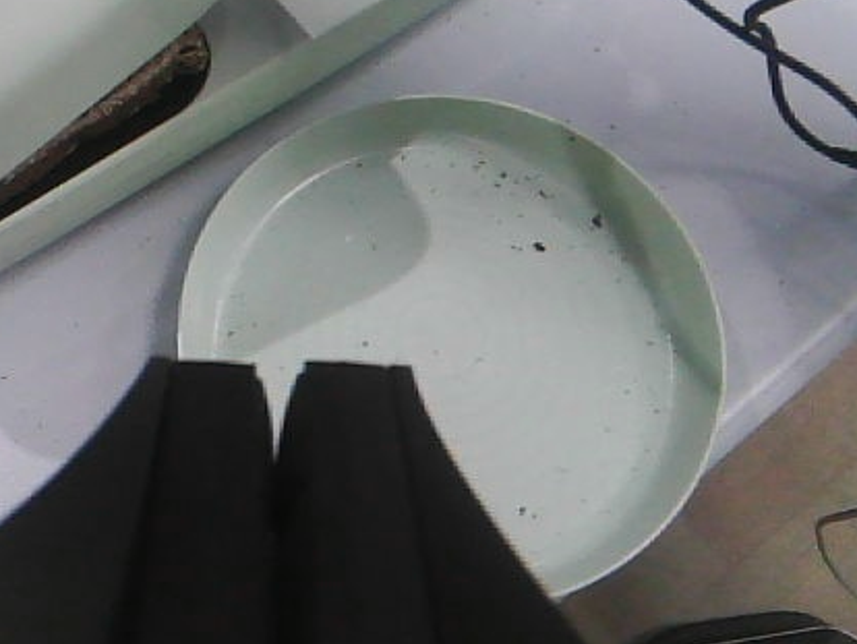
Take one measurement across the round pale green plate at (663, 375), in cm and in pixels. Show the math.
True size ≈ 18.3 cm
Edge pixels: (255, 163), (707, 455)
Size in the image = sqrt((707 - 255)^2 + (455 - 163)^2) = 538 px
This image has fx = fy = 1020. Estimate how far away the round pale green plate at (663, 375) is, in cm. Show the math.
Depth = focal length * true size / size in the image = 1020 * 18.3 / 538 = 34.7 cm
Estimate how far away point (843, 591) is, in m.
0.988
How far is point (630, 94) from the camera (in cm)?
41.3
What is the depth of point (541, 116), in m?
0.387
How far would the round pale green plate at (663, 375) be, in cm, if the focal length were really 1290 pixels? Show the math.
Depth = focal length * true size / size in the image = 1290 * 18.3 / 538 = 43.9 cm
